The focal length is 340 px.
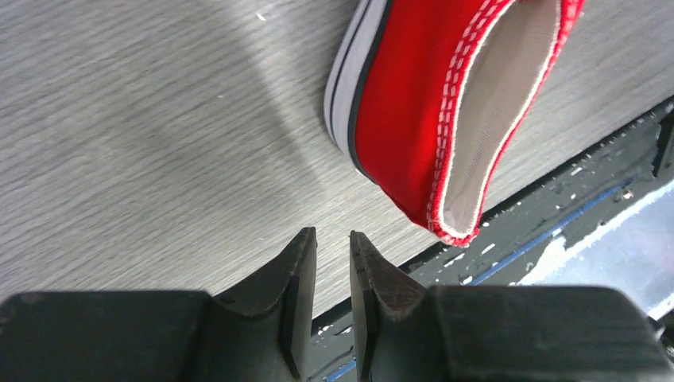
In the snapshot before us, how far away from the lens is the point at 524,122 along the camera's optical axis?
21.6 centimetres

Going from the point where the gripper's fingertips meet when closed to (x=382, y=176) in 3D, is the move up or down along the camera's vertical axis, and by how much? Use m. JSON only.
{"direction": "up", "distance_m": 0.024}

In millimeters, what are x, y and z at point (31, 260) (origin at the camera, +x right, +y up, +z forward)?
(-123, -28, 136)

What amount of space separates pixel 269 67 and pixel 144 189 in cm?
7.2

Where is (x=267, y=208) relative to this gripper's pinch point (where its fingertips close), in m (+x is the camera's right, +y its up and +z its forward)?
(-0.031, 0.010, 0.020)

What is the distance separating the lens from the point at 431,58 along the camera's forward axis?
104mm

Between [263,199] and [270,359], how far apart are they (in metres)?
0.11

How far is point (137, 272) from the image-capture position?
0.16m

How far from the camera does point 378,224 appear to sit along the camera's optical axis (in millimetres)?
209

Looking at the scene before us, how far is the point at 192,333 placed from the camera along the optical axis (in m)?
0.03

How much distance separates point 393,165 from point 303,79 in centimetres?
5.6

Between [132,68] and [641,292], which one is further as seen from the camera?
[641,292]

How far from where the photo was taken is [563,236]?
31.4 cm

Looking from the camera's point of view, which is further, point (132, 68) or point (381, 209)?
point (381, 209)

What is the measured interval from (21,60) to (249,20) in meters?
0.07

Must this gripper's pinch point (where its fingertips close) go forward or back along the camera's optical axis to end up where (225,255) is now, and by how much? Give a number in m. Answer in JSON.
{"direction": "forward", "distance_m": 0.024}

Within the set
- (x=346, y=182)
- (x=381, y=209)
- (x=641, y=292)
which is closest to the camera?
(x=346, y=182)

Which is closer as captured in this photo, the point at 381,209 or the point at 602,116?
the point at 381,209

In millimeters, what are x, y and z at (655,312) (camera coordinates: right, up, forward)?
(569, -215, 608)

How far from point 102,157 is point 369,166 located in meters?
0.10

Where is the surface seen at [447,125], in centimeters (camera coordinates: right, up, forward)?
(3.3, 2.0, 10.3)

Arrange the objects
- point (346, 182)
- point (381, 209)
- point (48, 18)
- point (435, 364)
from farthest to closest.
point (381, 209)
point (346, 182)
point (48, 18)
point (435, 364)

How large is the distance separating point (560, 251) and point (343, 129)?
293 millimetres

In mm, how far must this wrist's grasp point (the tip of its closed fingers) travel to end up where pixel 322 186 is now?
35

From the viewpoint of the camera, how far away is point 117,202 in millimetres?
138

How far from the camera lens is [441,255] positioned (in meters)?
0.25

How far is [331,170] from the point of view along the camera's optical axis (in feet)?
0.57
